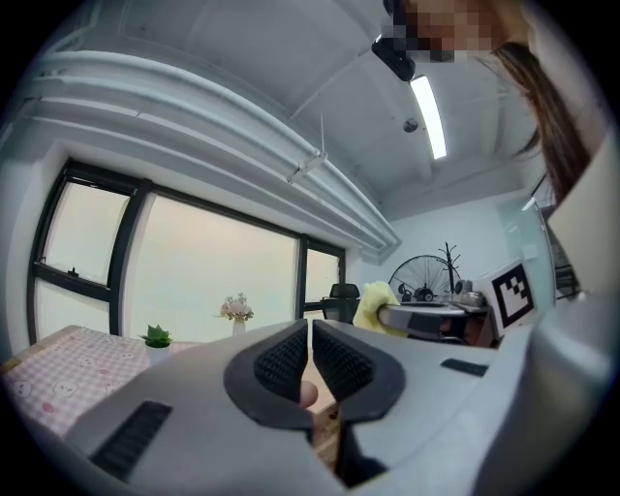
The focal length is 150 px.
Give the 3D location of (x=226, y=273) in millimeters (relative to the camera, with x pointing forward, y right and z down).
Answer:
(1209, -754, 239)

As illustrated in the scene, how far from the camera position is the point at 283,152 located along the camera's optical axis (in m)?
0.97

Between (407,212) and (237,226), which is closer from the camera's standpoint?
(237,226)

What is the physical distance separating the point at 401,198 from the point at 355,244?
187.8 centimetres

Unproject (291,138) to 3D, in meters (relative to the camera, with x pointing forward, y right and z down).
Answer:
(0.810, -0.119, -0.706)

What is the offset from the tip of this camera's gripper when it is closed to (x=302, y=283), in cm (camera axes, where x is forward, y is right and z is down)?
(159.7, -9.0, 37.7)

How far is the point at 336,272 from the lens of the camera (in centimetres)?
229.6

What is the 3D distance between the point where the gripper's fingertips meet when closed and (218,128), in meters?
1.14

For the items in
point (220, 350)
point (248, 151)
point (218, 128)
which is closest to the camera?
point (220, 350)

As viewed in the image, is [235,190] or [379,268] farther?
[379,268]

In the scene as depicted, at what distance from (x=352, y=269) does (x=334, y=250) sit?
44.0cm

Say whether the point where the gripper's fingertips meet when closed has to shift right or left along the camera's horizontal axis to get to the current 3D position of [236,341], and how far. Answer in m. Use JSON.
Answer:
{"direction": "left", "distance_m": 0.050}

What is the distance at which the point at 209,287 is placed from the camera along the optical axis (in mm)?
1085

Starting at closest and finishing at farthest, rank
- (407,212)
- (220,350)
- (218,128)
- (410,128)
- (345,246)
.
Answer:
(220,350)
(218,128)
(410,128)
(345,246)
(407,212)

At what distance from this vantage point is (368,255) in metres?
2.65

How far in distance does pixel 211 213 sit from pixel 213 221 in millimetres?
77

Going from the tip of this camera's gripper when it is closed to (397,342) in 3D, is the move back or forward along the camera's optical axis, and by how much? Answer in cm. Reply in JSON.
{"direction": "back", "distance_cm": 4.6}

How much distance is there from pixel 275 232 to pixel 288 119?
1.50 metres

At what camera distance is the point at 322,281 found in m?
2.02

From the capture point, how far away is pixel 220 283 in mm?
1154

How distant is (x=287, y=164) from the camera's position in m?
1.04

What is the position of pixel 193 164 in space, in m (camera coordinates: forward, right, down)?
(0.824, -0.859, -0.616)

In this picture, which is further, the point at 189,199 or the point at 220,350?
the point at 189,199

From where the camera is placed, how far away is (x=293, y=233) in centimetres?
178.6

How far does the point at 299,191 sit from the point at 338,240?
97.3 centimetres

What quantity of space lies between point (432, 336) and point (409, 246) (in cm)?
310.0

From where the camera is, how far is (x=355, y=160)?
2.40 m
